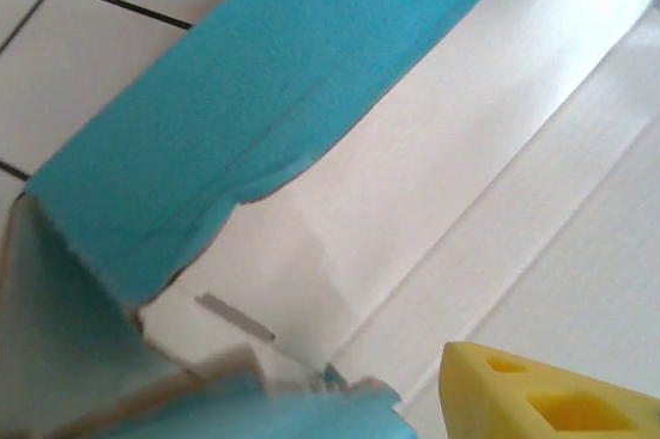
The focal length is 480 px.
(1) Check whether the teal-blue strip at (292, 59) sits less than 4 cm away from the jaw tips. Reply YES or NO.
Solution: NO
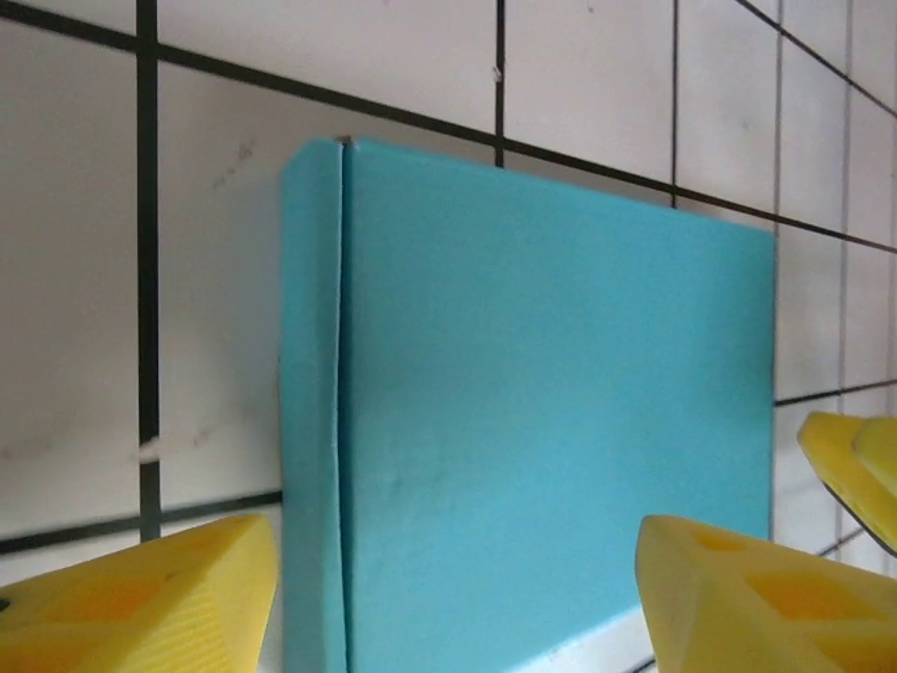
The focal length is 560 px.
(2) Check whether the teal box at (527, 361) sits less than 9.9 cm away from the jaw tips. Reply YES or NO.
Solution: YES
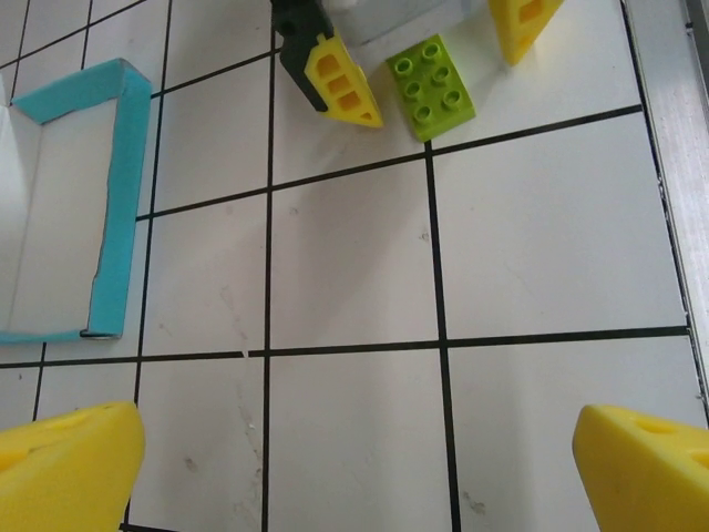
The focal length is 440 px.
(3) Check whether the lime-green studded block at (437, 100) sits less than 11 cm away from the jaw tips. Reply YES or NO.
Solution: NO
